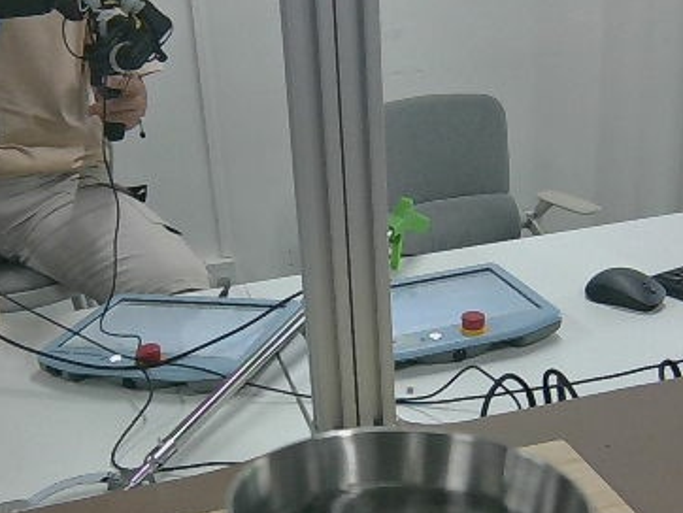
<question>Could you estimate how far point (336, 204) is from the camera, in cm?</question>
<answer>Approx. 61.3 centimeters.</answer>
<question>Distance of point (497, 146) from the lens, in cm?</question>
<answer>Approx. 217.9 centimeters.</answer>
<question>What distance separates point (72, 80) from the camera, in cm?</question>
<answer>Approx. 161.1 centimeters.</answer>
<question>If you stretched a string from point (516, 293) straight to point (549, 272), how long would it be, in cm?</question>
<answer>Approx. 16.9 centimeters.</answer>
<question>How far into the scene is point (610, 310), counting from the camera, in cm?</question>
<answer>Approx. 118.0 centimeters.</answer>
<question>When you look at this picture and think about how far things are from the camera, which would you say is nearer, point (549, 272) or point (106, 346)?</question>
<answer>Point (106, 346).</answer>
